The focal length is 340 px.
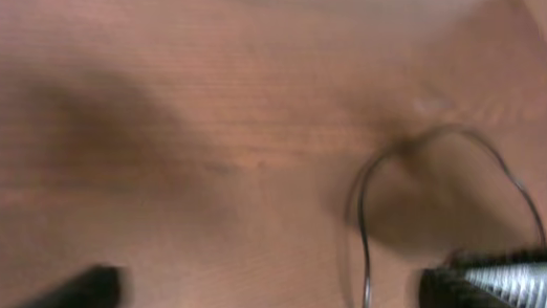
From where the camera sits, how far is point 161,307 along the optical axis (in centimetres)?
24.3

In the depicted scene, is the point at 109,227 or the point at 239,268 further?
the point at 239,268

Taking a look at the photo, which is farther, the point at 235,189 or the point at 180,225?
the point at 235,189

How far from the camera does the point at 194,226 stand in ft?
0.904

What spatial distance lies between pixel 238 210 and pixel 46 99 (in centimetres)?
17.5

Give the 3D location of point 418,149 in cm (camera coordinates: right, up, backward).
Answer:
(18.6, 0.6, -43.7)

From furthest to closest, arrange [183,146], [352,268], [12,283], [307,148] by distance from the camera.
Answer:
1. [307,148]
2. [352,268]
3. [183,146]
4. [12,283]

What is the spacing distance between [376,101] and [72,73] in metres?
0.335

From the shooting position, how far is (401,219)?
14.95 inches

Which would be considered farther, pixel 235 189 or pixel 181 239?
pixel 235 189

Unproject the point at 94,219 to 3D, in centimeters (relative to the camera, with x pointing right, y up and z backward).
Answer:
(-13.1, -4.8, -24.6)

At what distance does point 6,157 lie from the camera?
0.236 m

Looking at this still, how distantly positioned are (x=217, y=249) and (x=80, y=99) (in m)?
0.165

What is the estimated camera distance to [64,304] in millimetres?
68

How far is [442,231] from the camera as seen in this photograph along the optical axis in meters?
0.402

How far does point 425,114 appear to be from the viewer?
0.471 m

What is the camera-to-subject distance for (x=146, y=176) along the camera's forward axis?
0.273m

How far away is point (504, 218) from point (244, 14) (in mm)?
437

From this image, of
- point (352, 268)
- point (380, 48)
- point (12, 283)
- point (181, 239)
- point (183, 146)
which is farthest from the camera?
point (380, 48)

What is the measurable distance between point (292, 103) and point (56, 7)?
0.234m

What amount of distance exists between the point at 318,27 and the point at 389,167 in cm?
19.7

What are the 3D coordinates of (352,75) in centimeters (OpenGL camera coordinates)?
(10.0, 9.8, -43.2)

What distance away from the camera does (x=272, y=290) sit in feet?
0.932
